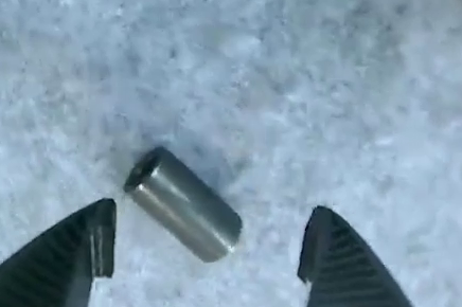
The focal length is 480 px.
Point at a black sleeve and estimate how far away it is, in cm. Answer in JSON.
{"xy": [183, 204], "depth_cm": 15.4}
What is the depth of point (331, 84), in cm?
14.7
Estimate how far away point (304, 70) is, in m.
0.14
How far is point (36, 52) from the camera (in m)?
0.14
